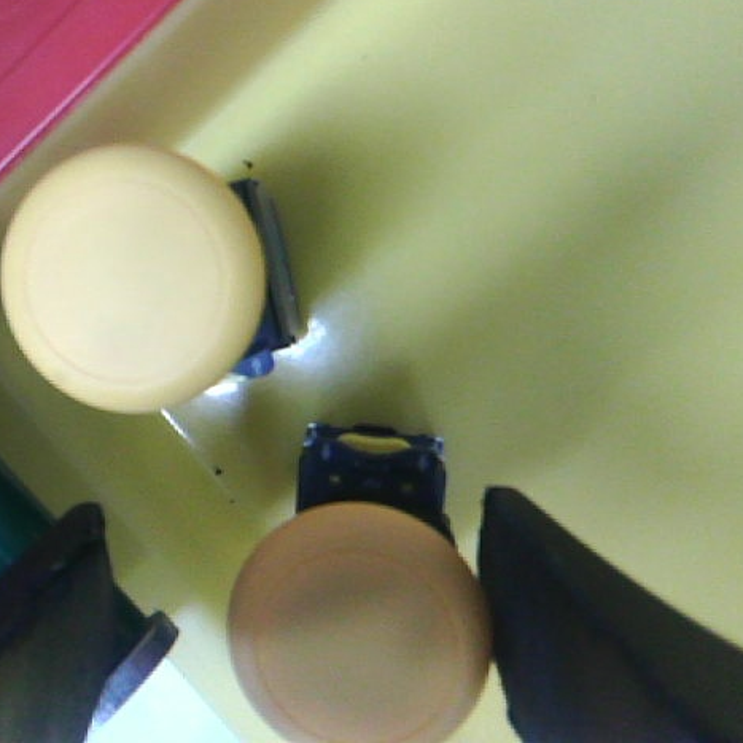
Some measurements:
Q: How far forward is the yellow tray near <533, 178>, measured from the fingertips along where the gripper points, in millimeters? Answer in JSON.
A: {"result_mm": 83}
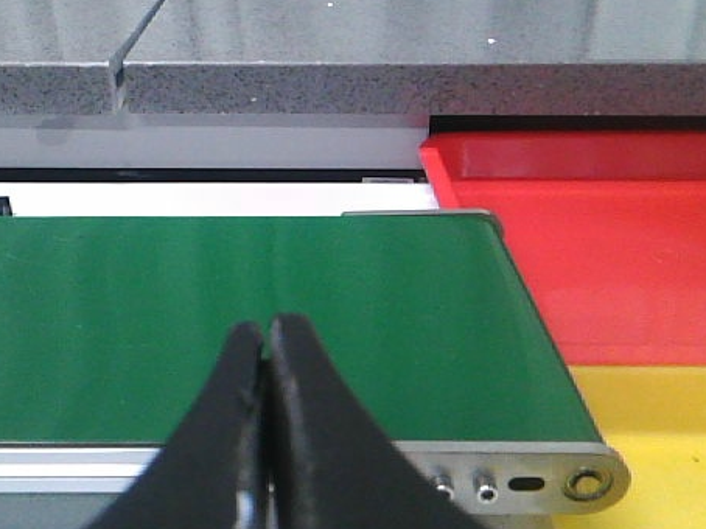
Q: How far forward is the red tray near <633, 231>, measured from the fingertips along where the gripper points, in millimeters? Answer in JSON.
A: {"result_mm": 355}
